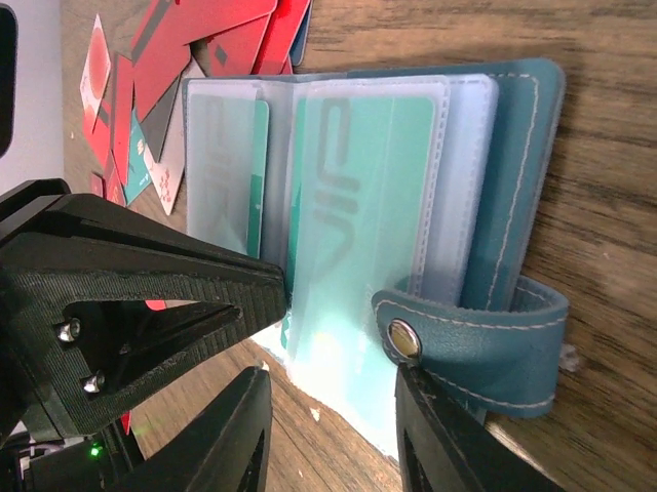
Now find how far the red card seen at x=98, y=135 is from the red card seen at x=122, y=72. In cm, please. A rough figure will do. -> 9 cm.
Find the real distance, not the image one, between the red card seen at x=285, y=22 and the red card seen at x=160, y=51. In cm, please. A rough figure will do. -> 12 cm.
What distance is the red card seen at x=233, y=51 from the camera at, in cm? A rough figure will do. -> 16 cm.
